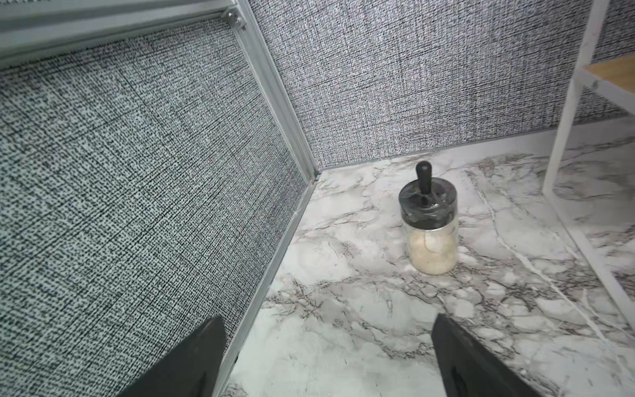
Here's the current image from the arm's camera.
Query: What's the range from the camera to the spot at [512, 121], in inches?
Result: about 17.8 in
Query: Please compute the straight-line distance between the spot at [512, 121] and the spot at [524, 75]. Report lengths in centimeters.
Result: about 7.9 cm
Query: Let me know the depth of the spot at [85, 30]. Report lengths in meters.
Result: about 0.234 m
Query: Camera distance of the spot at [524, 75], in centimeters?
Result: about 40.8 cm
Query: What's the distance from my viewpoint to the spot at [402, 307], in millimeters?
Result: about 278 mm
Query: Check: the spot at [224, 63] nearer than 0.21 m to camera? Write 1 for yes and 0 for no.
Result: 0
